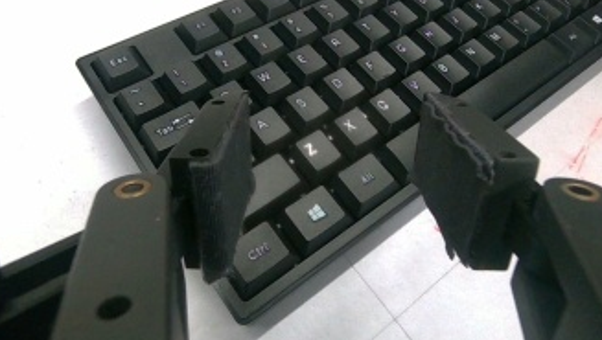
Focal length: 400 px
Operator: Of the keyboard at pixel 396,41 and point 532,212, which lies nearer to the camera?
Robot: Point 532,212 is closer to the camera.
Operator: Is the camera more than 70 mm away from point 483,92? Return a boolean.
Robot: true
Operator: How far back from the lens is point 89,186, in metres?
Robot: 0.158 m, roughly.
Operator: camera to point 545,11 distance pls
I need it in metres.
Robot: The depth is 0.202 m.
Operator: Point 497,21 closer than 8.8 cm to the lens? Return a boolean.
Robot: false
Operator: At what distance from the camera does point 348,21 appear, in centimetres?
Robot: 19.0 cm, roughly.
